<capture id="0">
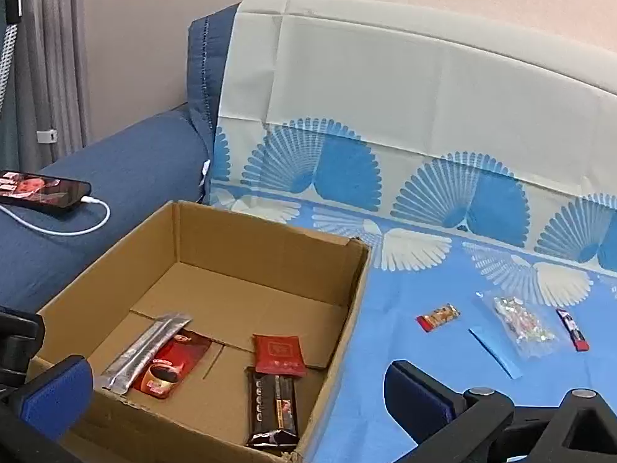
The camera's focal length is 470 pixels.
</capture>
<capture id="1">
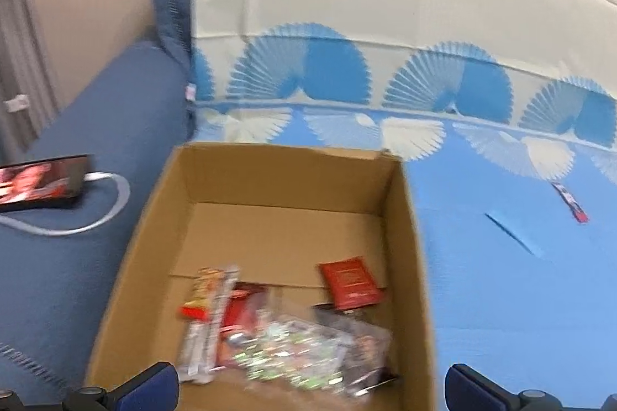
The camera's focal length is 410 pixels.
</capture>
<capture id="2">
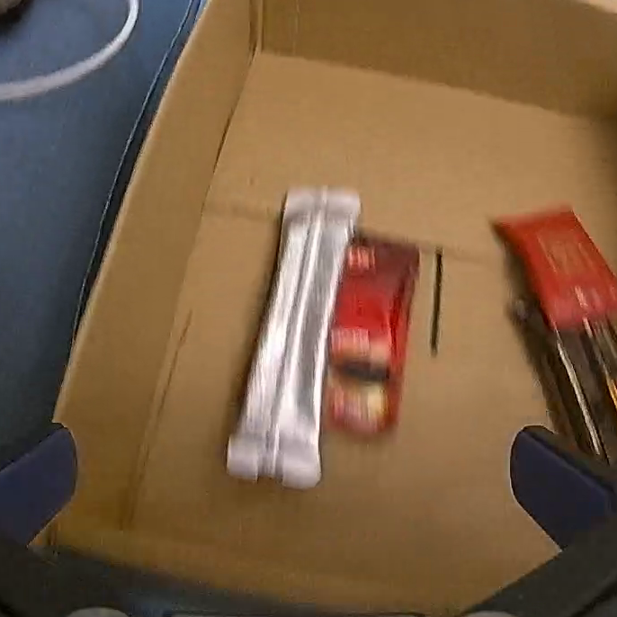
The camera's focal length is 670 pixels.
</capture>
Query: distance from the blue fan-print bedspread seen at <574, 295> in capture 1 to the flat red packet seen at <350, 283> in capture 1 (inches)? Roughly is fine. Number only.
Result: 13
